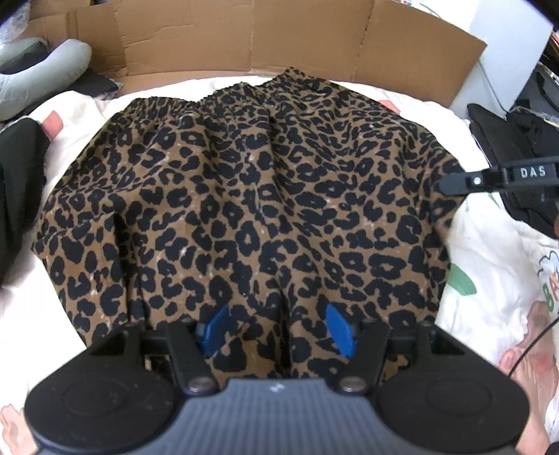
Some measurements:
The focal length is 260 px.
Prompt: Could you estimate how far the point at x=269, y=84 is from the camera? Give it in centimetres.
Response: 33.8 centimeters

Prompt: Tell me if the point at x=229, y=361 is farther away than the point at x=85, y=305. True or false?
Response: false

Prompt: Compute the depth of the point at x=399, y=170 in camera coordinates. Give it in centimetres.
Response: 24.3 centimeters

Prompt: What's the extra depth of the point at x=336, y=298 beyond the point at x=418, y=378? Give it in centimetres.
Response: 14.3 centimeters

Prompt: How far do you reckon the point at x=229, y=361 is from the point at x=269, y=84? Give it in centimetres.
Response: 37.0 centimeters

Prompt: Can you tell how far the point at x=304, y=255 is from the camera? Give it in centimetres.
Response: 20.8 centimeters

